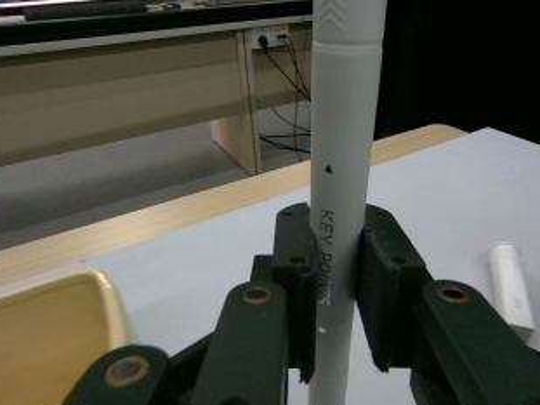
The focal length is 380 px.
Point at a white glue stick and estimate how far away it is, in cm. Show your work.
Pixel: (506, 270)
Edge pixels: (496, 294), (525, 288)
Size in the image = √((525 − 496)² + (294 − 288)²) = 30 px
True size ≈ 2.3 cm
Distance = focal length × true size ÷ size in the image = 380 × 2.3 ÷ 30 = 29.1 cm
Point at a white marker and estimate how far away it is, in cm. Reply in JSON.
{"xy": [348, 19], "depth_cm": 6.8}
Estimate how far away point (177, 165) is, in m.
2.061
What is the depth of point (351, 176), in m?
0.083
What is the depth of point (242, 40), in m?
1.520
